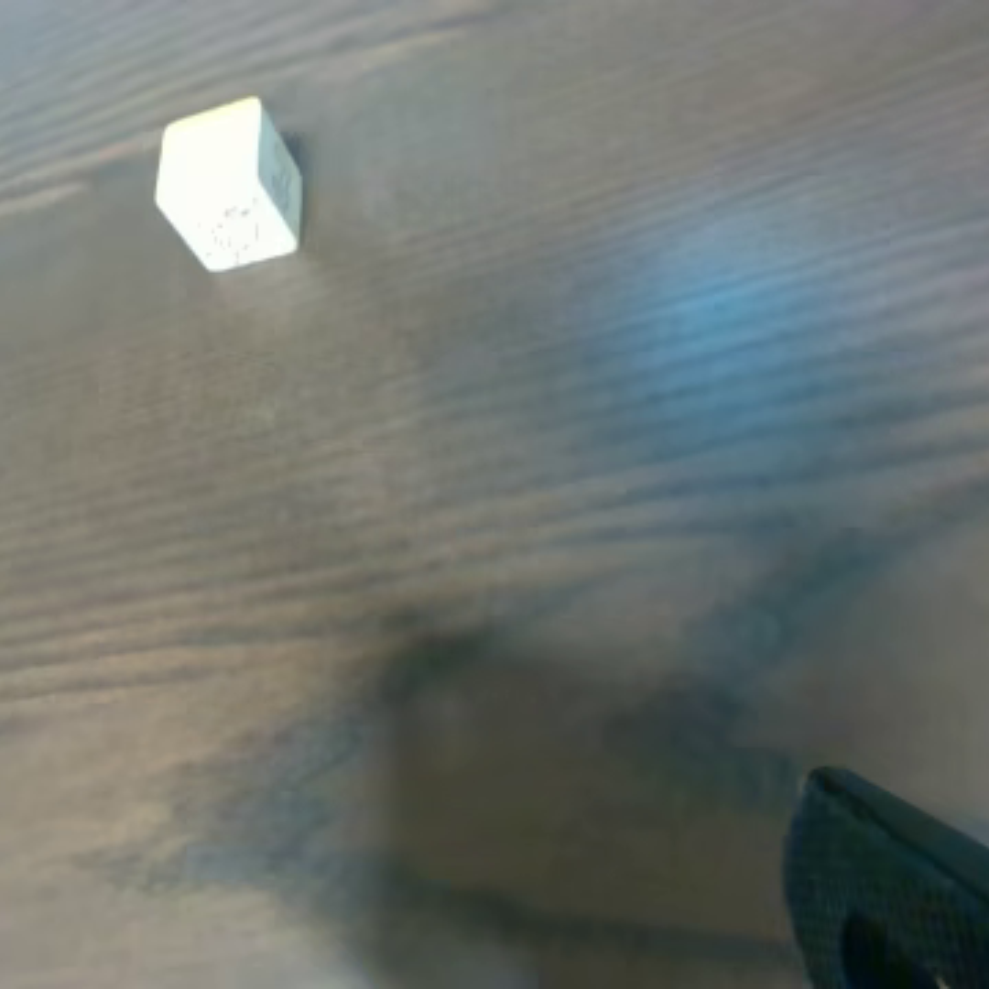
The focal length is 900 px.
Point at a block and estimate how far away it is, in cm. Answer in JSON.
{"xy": [232, 177], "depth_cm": 23.3}
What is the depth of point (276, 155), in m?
0.248
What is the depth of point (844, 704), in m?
0.162
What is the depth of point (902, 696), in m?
0.159
